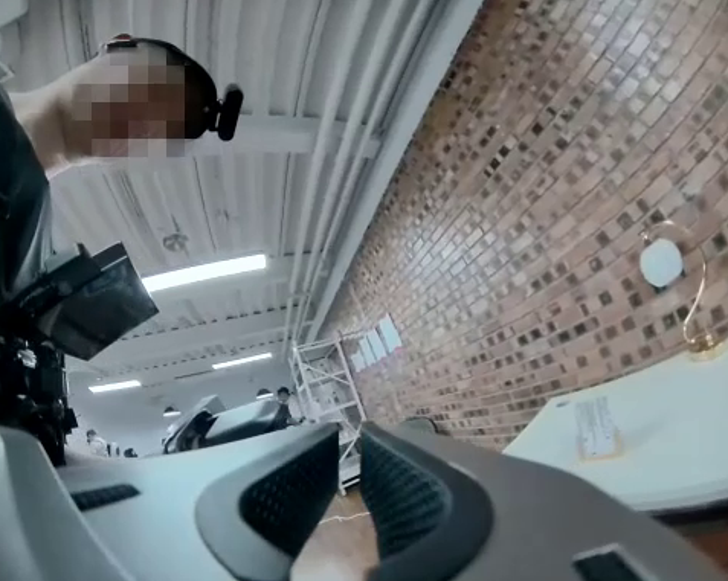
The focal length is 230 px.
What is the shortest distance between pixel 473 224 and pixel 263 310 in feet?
12.236

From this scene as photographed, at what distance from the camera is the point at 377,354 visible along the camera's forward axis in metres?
2.187

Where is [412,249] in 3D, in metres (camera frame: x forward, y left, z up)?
(1.534, -0.329, 0.278)

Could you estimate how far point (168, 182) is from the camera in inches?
55.21

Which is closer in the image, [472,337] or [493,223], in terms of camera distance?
[493,223]

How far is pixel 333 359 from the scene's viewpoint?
3.334 m

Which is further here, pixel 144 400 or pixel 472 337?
pixel 144 400

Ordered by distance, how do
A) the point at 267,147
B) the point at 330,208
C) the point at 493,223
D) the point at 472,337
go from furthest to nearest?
1. the point at 330,208
2. the point at 267,147
3. the point at 472,337
4. the point at 493,223

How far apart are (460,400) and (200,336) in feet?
13.216

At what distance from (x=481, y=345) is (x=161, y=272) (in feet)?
7.433

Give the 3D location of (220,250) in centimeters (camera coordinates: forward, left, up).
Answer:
(229.9, 159.8, 46.4)

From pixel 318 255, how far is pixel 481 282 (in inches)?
67.79

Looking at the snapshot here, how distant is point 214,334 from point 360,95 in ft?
13.127

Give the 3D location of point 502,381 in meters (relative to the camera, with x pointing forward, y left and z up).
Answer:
(1.039, -0.718, -0.459)

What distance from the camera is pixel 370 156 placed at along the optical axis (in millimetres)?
1689

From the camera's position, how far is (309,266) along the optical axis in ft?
8.198

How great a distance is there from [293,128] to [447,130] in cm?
100.5

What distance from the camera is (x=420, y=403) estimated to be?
168.4cm

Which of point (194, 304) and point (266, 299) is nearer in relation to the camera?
point (194, 304)

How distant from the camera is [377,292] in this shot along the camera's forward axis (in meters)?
2.019

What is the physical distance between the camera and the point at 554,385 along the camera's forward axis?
2.621 feet

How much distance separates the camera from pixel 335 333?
10.482 feet

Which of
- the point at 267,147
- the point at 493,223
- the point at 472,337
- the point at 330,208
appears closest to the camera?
the point at 493,223
